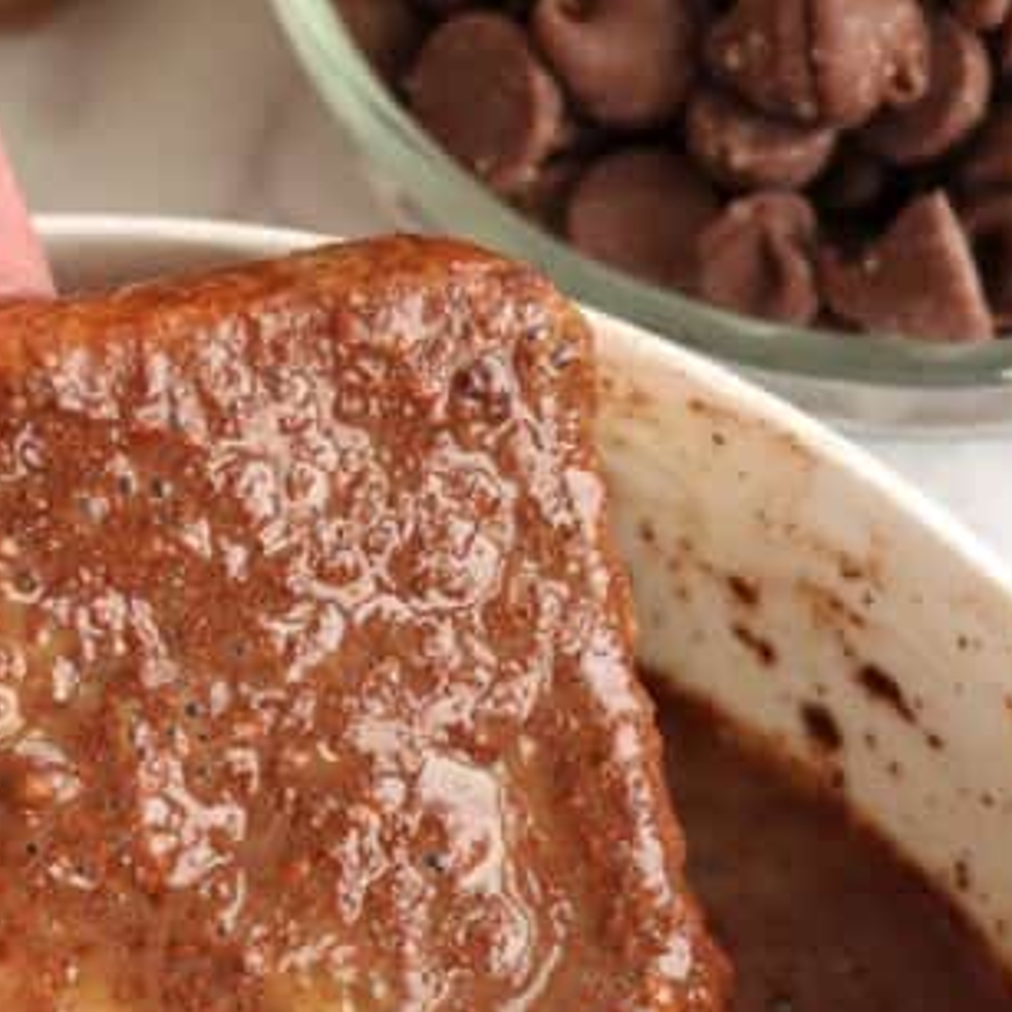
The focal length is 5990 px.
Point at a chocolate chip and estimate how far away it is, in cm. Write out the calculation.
Location: (825, 34)
Endpoints: (707, 44), (921, 28)
Size in the image = sqrt((921 - 707)^2 + (44 - 28)^2) = 215 px
Real size ≈ 1.4 cm
Distance = focal length * real size / size in the image = 5990 * 1.4 / 215 = 39.0 cm
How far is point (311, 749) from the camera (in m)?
0.325
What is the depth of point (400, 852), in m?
0.326
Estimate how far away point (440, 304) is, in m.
0.323
